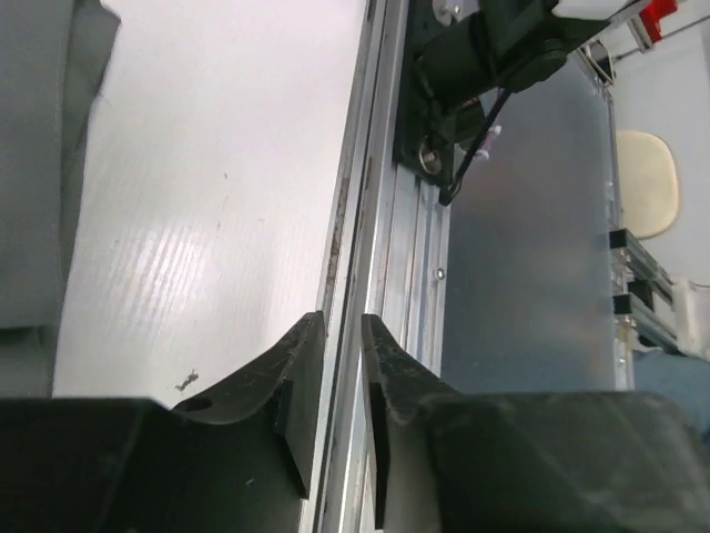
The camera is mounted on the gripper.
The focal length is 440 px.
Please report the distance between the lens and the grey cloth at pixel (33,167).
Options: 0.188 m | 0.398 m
0.188 m
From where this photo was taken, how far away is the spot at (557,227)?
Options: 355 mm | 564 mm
564 mm
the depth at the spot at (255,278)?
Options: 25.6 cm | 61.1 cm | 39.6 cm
25.6 cm
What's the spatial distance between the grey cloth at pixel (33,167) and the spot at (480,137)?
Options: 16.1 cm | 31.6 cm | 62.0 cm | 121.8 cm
31.6 cm
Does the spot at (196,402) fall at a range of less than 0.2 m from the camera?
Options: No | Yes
Yes
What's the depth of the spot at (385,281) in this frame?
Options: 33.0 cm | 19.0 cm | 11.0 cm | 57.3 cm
33.0 cm
